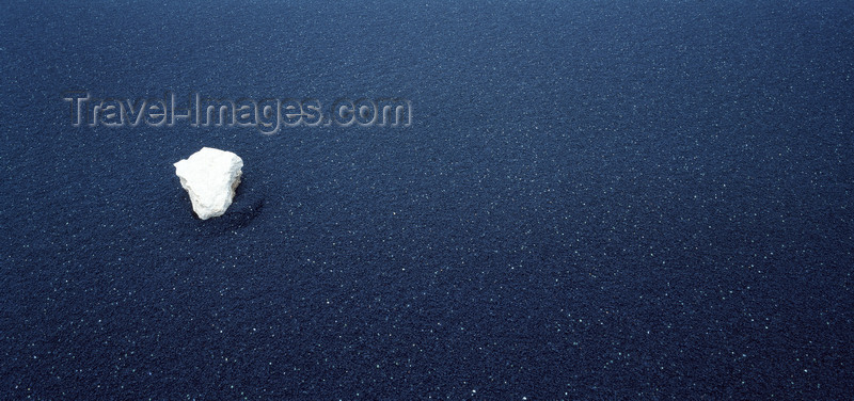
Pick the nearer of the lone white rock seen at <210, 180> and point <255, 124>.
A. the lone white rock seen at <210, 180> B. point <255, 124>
A
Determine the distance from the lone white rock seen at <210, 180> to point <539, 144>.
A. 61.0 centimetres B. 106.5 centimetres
B
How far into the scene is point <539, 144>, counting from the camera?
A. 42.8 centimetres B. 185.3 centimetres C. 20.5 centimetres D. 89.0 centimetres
B
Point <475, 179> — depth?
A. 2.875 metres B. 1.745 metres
B
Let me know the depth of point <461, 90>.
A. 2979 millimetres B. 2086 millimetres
B
